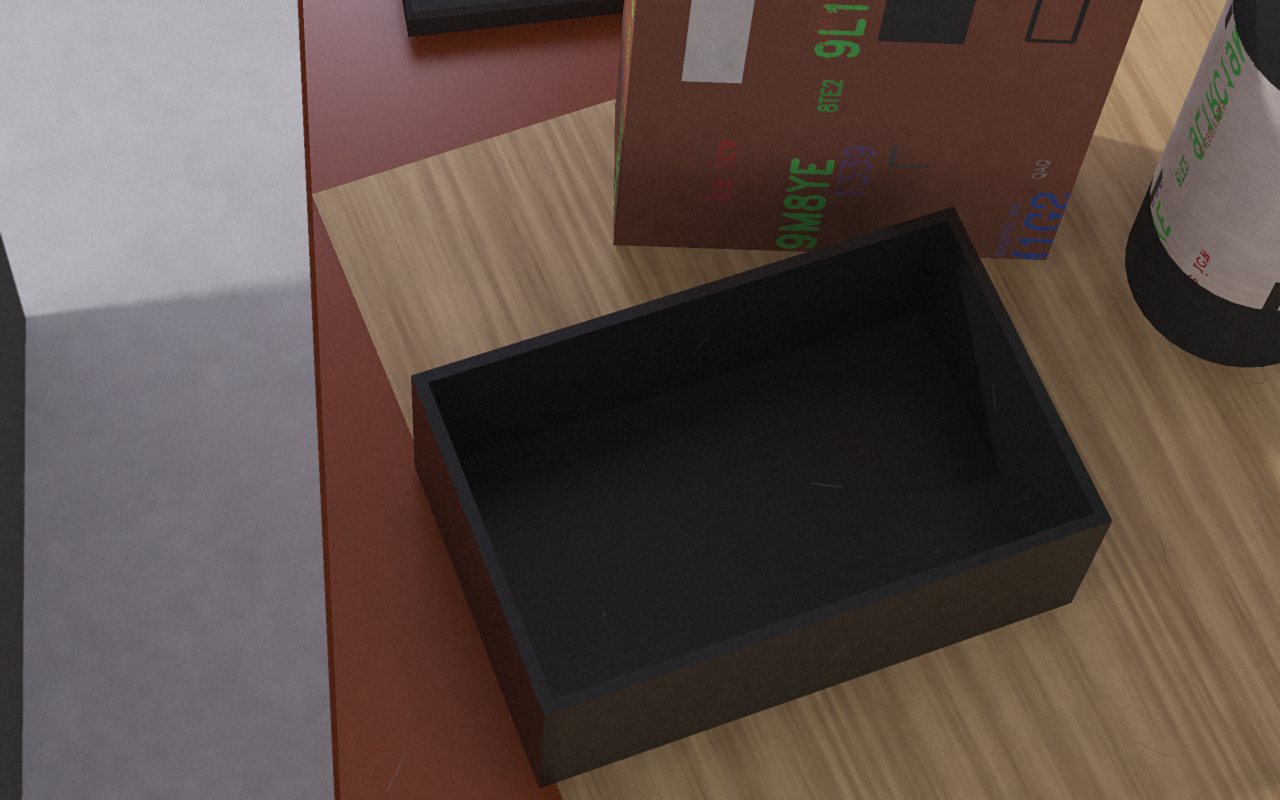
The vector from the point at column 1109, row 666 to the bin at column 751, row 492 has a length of 12.8 cm.
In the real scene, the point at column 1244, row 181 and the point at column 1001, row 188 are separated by 9.0 cm, point to point.
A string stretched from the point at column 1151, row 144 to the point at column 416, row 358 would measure 27.3 cm.
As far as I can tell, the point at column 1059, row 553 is 83.9 cm from the camera.
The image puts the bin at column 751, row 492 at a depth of 89.6 cm.
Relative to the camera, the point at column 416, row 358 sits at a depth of 91.5 cm.
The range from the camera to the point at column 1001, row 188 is 90.4 cm.
